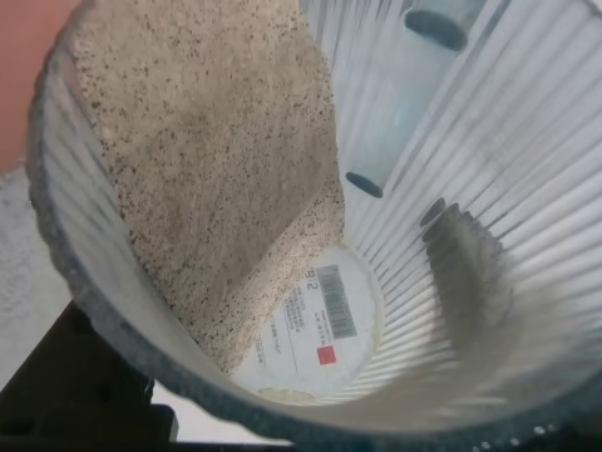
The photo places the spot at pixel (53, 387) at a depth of 6.6cm.
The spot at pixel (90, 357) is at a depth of 7.2cm.
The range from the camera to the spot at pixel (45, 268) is 25.6cm.
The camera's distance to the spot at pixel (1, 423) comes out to 6.0cm.
